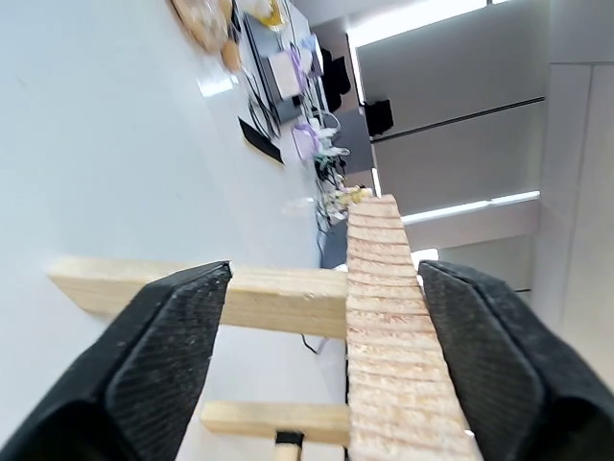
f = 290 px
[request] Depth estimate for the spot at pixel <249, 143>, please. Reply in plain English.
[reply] The depth is 56.1 centimetres.
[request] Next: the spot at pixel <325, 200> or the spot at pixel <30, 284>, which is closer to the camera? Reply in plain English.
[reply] That's the spot at pixel <30, 284>.
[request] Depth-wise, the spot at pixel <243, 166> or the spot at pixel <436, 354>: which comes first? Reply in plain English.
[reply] It's the spot at pixel <436, 354>.
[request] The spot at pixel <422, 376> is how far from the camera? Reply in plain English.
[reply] 7.7 centimetres, roughly.
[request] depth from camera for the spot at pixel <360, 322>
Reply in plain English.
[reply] 9.4 centimetres or so.
